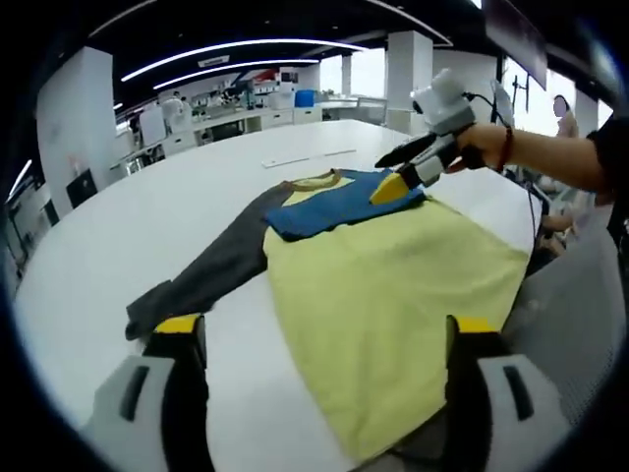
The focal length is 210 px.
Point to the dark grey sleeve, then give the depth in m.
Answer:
[210, 265], 0.240 m

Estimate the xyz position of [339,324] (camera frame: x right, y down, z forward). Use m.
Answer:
(0.016, 0.093, 0.190)

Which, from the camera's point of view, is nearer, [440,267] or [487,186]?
[440,267]

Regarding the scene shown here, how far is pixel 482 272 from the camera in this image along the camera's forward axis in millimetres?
224

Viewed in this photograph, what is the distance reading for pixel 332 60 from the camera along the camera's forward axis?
5.268m

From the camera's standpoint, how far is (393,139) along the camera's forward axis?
2.645ft

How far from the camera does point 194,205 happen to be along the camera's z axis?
0.386 metres

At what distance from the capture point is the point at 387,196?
24.6 centimetres

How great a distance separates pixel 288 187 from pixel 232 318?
0.285m

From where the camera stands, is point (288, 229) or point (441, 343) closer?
point (441, 343)

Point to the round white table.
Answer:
(147, 211)

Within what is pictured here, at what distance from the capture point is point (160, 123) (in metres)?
1.505

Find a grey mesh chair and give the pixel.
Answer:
[580, 295]

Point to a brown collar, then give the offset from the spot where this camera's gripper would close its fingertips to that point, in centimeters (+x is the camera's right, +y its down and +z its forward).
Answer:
[314,180], offset (-1.6, -15.9, 31.0)

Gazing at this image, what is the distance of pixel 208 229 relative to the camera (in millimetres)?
314

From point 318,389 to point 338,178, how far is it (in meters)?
0.396

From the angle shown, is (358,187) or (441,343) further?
(358,187)

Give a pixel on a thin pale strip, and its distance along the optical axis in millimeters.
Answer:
[305,157], 582 millimeters

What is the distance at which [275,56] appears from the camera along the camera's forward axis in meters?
4.855

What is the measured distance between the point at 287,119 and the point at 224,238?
2413 millimetres

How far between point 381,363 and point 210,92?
22.479 feet

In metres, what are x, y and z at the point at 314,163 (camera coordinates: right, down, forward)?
(-0.026, -0.182, 0.539)
